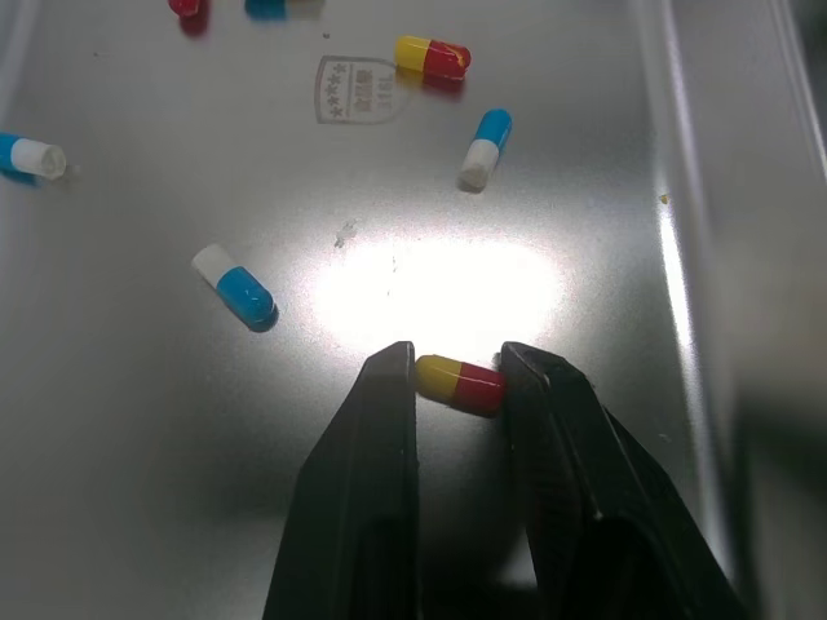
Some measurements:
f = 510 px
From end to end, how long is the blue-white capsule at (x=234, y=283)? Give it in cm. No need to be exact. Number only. 2
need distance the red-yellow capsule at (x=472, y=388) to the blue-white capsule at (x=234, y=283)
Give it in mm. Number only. 53
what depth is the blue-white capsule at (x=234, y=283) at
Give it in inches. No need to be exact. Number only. 4
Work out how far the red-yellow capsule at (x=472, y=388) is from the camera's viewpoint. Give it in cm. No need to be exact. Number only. 10
